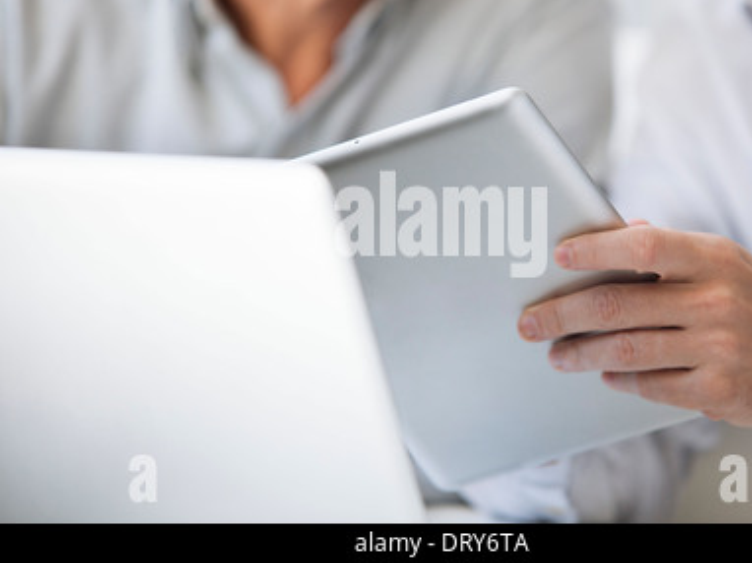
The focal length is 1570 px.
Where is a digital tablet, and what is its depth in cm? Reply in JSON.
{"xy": [477, 282], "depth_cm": 98.8}
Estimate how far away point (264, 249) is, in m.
0.82
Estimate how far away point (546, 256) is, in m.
0.97
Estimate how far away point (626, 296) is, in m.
1.00
